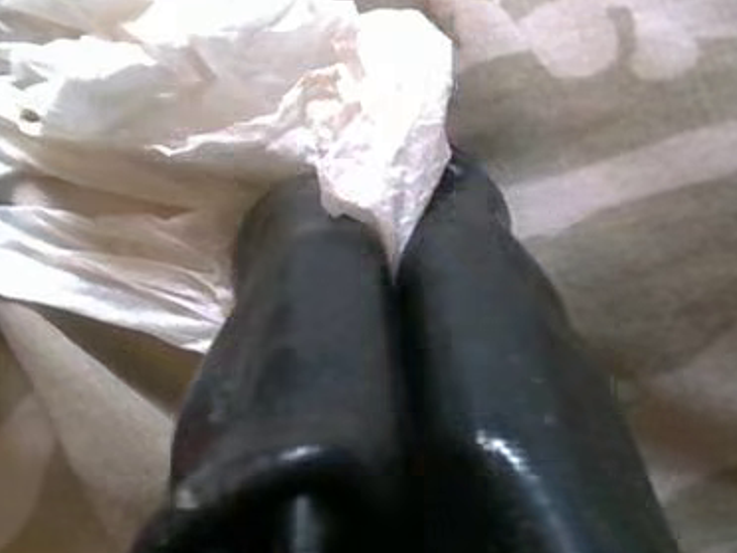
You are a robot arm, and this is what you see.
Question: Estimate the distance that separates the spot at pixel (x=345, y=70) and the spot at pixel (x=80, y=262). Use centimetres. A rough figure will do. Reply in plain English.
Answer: 4 cm or so.

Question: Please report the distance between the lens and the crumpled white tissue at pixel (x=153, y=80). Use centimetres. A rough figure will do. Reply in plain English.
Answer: It's roughly 10 cm from the lens.

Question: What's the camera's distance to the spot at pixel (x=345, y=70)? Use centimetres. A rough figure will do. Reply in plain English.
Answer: About 9 cm from the camera.

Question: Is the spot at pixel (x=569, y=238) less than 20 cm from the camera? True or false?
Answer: True

